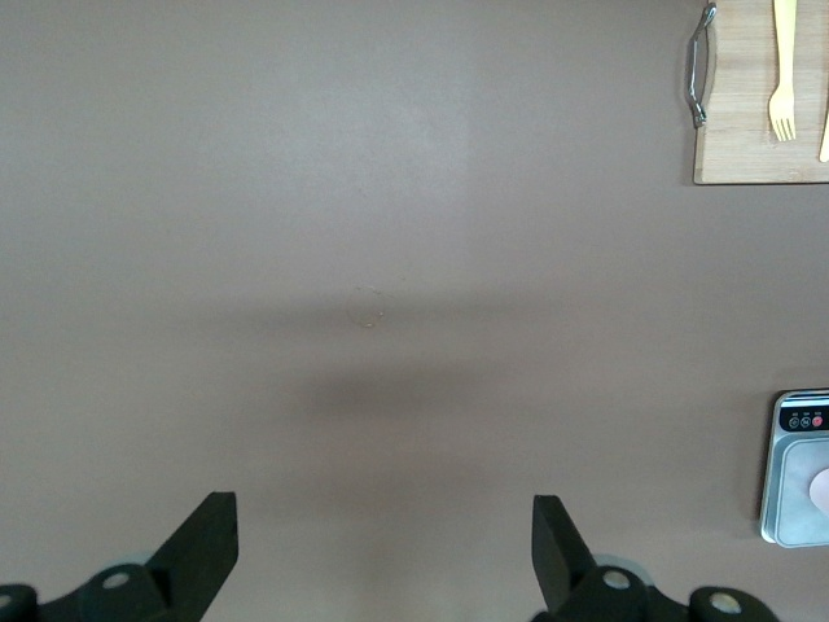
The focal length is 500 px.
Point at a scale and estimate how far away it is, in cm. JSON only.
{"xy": [793, 498], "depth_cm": 60.5}
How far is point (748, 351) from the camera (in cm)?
59.6
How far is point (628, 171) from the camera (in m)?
0.542
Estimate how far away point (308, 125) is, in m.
0.509
